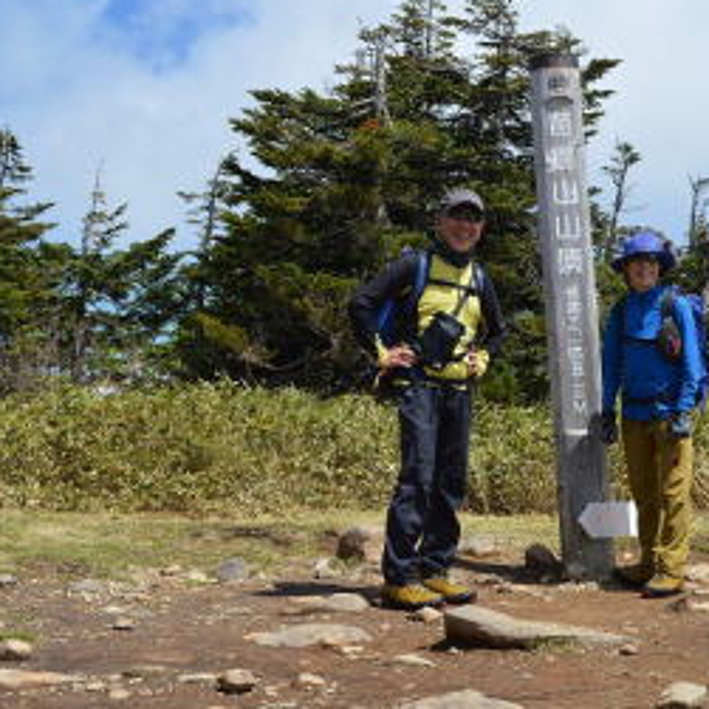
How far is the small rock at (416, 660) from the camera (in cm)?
468.2
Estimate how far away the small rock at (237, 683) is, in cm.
412.3
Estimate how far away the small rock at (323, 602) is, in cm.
577.0
